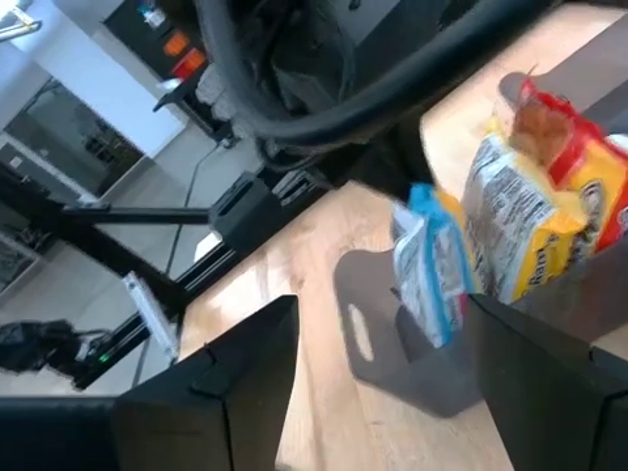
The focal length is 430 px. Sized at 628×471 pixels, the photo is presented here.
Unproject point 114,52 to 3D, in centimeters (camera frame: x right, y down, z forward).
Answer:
(-214.5, -196.9, 467.0)

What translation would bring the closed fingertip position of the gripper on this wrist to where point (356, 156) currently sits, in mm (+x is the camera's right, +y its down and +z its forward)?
(4, -57, 96)

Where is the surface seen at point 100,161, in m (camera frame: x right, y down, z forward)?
(-2.536, -0.879, 5.165)

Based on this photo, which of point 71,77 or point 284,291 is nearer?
point 284,291

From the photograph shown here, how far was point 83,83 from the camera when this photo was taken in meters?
4.786

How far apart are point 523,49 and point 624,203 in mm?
424

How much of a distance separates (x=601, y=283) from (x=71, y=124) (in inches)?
224.88

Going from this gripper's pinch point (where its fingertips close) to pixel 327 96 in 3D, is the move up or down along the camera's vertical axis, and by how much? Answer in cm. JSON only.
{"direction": "up", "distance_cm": 7.5}

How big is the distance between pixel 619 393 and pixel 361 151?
162mm

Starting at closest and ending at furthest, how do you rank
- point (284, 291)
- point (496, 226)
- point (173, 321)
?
point (496, 226)
point (284, 291)
point (173, 321)

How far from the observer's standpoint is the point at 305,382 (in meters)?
0.419

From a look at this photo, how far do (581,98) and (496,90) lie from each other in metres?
0.147

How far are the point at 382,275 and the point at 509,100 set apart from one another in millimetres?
188

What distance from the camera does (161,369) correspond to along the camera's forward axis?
2.107 ft

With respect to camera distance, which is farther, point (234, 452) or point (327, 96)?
point (327, 96)

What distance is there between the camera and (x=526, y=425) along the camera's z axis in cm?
7.5

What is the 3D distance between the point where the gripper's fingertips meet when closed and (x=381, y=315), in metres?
0.269

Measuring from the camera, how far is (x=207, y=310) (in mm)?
669

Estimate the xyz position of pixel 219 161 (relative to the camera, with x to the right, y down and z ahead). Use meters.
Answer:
(-0.918, -0.721, 4.186)

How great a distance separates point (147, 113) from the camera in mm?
5078

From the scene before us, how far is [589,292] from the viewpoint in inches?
9.04

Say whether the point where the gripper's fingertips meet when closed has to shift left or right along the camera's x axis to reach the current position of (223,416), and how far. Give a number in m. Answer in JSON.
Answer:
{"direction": "left", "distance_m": 0.030}

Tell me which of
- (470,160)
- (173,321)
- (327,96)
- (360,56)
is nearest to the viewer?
(360,56)

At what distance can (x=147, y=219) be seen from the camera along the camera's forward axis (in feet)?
2.081

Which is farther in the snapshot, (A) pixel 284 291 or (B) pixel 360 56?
(A) pixel 284 291

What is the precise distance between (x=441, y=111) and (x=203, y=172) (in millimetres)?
3957

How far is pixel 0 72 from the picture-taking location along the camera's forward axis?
457.4cm
